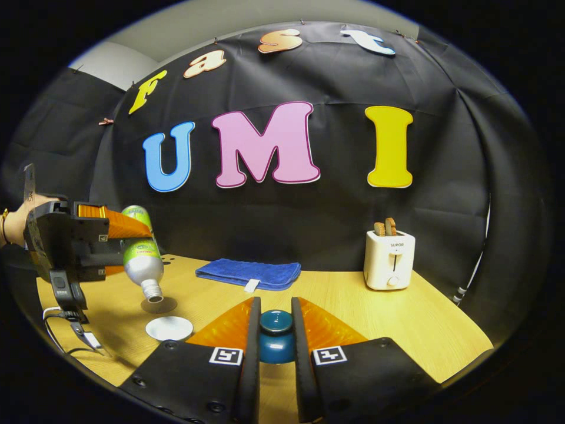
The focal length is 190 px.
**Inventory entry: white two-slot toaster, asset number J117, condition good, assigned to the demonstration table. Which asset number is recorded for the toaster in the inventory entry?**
The asset number recorded for the toaster is J117.

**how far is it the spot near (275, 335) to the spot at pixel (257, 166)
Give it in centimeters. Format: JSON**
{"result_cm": 63.0}

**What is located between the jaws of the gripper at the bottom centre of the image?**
A rounded, glossy teal object

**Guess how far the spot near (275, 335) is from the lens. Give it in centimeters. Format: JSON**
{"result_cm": 9.3}

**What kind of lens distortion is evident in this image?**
Wide-angle fisheye distortion

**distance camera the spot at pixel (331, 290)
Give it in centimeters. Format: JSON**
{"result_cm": 49.4}

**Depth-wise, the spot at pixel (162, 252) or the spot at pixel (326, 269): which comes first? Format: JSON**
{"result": "spot at pixel (326, 269)"}

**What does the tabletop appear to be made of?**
The tabletop appears to be made of light-coloured wood or a wood-effect laminate.

